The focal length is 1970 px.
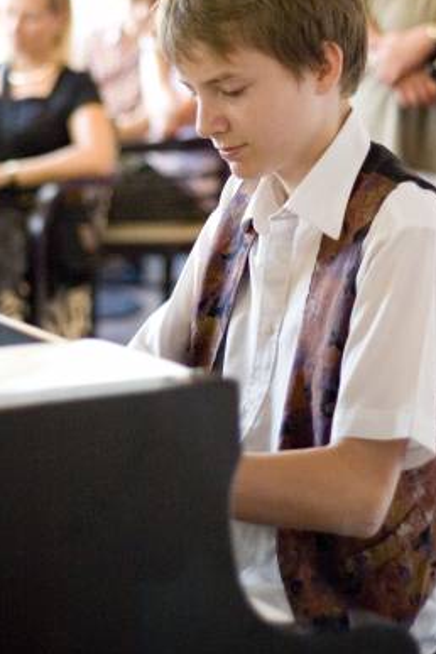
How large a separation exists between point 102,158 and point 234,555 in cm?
402

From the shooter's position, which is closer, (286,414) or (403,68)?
(286,414)

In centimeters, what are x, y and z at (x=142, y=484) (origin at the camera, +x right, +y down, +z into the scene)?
(-5, 11, 134)

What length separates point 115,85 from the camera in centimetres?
677

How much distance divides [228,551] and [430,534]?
594 millimetres

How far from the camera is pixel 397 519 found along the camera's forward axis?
191cm

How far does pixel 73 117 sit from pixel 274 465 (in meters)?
3.78

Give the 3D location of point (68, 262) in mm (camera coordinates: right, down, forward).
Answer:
(-398, -171, 5243)

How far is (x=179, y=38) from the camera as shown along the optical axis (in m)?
1.89

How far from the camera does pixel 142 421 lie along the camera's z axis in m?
1.34

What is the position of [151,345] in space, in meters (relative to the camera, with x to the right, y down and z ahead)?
(-0.07, 0.02, 2.14)

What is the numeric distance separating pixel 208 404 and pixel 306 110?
64cm

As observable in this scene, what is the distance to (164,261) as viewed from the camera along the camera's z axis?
6.05m

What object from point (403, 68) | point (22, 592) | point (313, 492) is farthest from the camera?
point (403, 68)

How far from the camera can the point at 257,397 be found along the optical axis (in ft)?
6.52

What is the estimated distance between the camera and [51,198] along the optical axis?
204 inches

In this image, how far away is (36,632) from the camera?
4.37 feet

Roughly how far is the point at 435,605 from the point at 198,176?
391 centimetres

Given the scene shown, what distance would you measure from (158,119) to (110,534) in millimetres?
4963

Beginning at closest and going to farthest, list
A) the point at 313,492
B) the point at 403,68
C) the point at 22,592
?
1. the point at 22,592
2. the point at 313,492
3. the point at 403,68

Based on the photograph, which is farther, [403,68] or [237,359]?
[403,68]

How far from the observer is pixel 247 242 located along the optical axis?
2061mm

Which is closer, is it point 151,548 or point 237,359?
point 151,548
